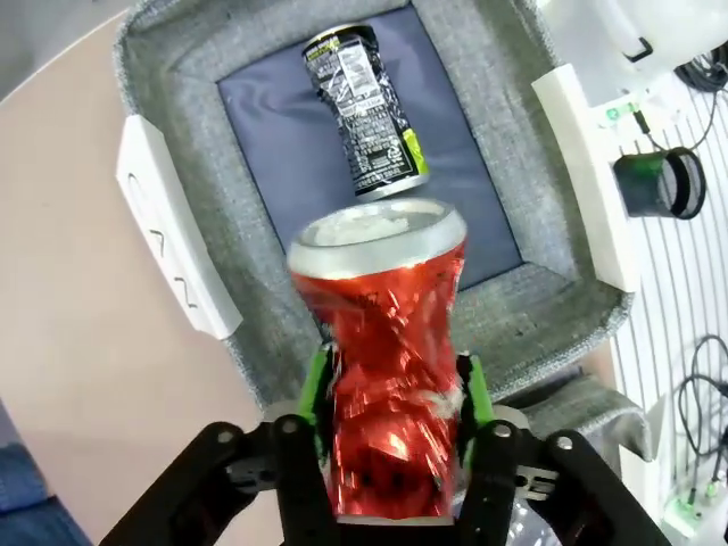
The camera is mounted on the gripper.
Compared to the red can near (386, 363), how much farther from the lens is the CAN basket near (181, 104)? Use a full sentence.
How much farther the CAN basket near (181, 104) is than the red can near (386, 363) from the camera: 13.9 cm.
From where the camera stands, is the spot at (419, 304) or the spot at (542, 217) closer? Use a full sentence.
Between the spot at (419, 304) and the spot at (542, 217), the one closer to the camera is the spot at (419, 304).
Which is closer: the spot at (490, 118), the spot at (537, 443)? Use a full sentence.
Weighing the spot at (490, 118) against the spot at (537, 443) for camera distance, the nearer is the spot at (537, 443).
